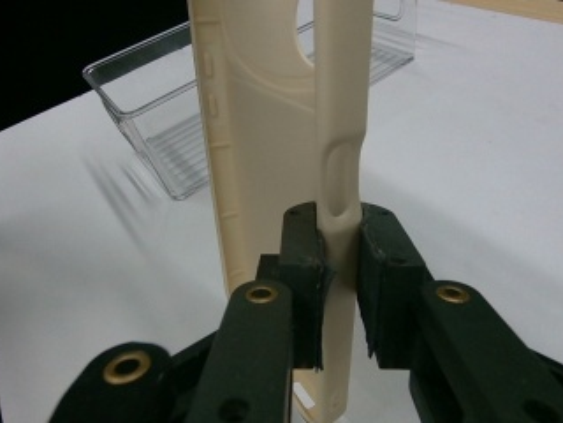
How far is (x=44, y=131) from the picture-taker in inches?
15.29

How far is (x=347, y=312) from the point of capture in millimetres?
96

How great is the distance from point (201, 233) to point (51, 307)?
96 mm

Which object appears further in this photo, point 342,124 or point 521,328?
point 521,328

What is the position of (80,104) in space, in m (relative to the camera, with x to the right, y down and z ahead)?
(-0.212, -0.113, 0.415)

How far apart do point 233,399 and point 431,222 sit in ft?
0.623

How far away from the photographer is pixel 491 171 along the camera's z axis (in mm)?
230

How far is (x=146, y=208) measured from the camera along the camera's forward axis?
0.276 m

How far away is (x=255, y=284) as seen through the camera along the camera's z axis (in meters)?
0.072

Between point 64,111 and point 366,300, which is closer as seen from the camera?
point 366,300

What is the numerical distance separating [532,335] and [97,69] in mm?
311

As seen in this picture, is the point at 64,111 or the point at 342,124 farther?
the point at 64,111

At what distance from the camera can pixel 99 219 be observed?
0.916 ft

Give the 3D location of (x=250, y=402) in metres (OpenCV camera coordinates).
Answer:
(-0.004, 0.024, 0.047)

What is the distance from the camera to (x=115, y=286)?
0.234 meters

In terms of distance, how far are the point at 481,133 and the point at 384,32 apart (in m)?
0.143

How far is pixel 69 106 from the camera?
1.372 feet
